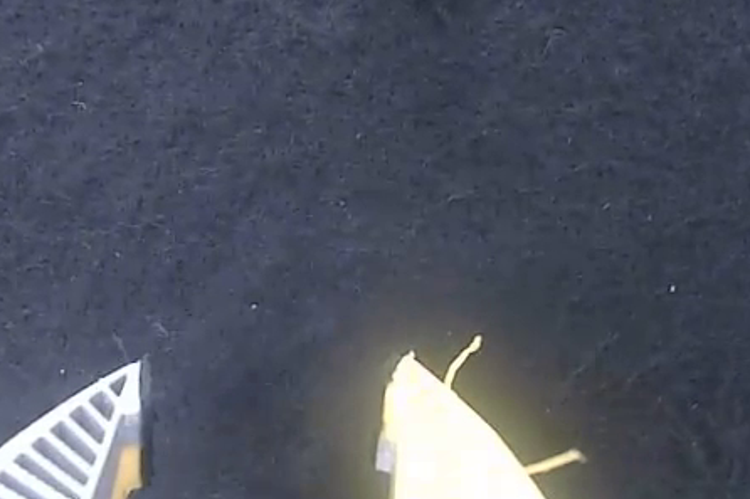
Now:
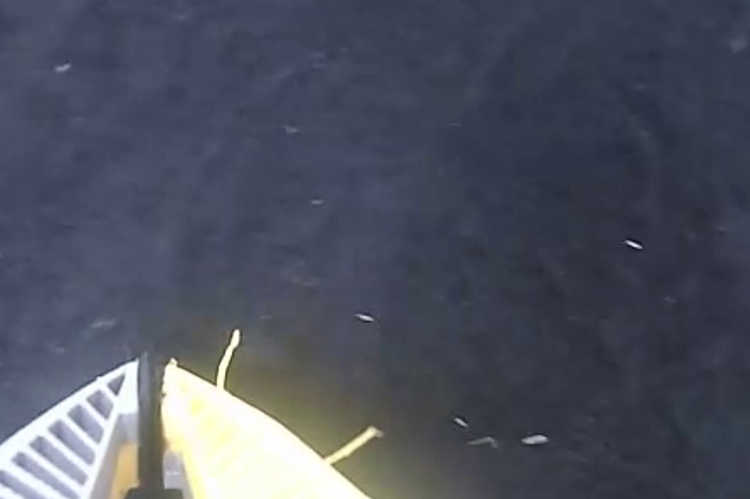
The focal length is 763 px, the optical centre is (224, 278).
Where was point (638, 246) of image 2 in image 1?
out of view
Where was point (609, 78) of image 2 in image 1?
[675, 398]
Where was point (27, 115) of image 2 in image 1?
[217, 337]
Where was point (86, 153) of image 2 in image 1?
[255, 376]
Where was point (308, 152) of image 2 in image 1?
hidden
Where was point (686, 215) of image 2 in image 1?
out of view
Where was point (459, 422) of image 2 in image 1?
out of view
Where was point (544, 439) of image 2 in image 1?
out of view
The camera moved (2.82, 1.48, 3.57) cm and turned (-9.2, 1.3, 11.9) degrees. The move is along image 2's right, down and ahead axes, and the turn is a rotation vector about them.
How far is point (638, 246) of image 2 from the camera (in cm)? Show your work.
In image 1: out of view, so can't triangulate
Depth ≈ 14.1 cm
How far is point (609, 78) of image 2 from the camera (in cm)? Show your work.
In image 1: (675, 398)
Lens distortion: small
Corrected for the turn = (675, 398) rotated by (9.2, -1.3, -11.9) degrees = (653, 183)
Disparity in y = 183 − 78 = 105 px
Pixels from centre = 183 − 278 = -95 px
Depth = (focal length × move down − pixels from centre × move ahead) ÷ disparity = (763 × 1.48 − (-95) × 3.57) ÷ 105 = (1129.24 − (-339.15)) ÷ 105 = 1468.39 ÷ 105 = 14.0 cm
